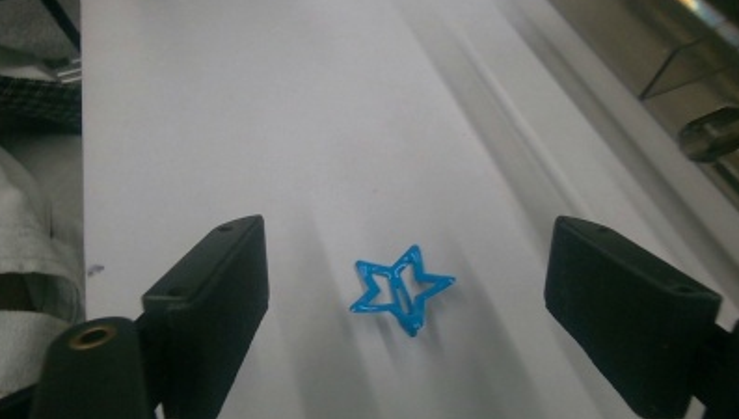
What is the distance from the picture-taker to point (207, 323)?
63 millimetres

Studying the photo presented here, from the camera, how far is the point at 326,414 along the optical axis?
10.9 centimetres

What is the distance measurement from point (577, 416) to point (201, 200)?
0.439 feet

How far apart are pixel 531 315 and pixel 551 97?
90 millimetres

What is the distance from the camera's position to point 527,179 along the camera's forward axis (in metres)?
0.144

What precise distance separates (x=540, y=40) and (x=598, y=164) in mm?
66

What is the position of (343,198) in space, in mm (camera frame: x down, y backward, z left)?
(-4, -141, 9)

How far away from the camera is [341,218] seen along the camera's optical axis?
0.138 m

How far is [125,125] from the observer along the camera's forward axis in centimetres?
15.9

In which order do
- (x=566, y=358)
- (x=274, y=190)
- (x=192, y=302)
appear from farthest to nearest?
1. (x=274, y=190)
2. (x=566, y=358)
3. (x=192, y=302)

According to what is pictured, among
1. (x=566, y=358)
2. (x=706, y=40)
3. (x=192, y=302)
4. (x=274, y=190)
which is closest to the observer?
(x=192, y=302)

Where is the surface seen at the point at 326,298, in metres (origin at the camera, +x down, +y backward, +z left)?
(0.028, -0.125, 0.013)

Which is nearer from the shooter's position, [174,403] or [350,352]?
[174,403]

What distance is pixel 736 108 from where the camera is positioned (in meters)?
0.091

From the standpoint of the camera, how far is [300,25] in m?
0.185

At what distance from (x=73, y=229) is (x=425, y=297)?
0.626 feet

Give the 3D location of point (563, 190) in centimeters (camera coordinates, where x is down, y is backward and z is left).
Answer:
(-0.6, -14.1, -6.7)

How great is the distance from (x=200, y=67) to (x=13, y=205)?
3.53 inches

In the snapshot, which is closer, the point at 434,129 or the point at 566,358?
the point at 566,358

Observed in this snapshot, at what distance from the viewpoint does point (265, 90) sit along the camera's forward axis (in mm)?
166

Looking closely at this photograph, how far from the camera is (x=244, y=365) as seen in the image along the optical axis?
0.116 metres

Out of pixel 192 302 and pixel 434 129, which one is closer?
pixel 192 302
